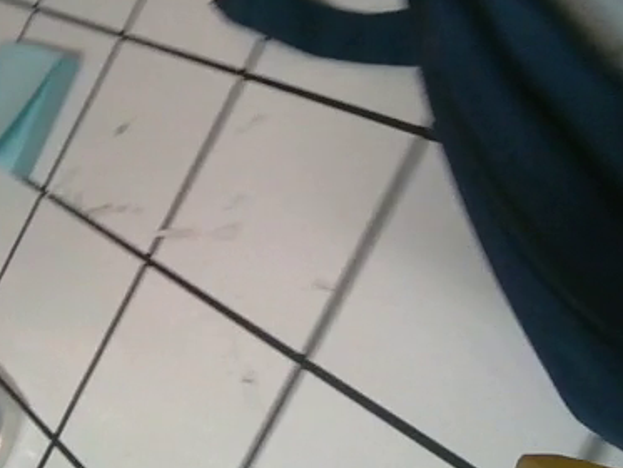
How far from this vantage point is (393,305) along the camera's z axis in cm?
24.7

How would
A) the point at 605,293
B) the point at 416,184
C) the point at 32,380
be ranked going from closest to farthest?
the point at 605,293
the point at 416,184
the point at 32,380

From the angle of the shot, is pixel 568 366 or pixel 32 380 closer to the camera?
pixel 568 366

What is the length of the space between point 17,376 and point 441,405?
0.23 meters

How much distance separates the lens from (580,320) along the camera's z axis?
0.21 m

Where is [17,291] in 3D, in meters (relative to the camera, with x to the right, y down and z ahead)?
(-0.164, 0.032, 0.351)

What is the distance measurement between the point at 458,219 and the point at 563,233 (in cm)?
3.9

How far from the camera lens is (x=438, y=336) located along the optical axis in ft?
0.78

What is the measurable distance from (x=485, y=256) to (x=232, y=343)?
0.11 metres

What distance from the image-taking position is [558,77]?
235mm

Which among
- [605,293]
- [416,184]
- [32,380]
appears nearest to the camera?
[605,293]

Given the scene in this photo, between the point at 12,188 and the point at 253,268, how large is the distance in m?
0.19

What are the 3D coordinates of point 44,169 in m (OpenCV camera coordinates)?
(-0.156, -0.038, 0.370)

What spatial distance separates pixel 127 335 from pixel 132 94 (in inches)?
5.21

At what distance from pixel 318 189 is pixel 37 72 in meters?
0.21

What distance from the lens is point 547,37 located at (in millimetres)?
240

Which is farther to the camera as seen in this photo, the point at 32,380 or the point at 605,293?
the point at 32,380

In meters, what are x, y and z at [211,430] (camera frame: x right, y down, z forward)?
(-0.041, 0.081, 0.267)

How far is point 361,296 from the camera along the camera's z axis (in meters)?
0.25

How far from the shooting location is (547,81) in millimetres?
236

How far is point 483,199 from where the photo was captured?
236mm

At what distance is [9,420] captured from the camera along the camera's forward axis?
1.052 ft
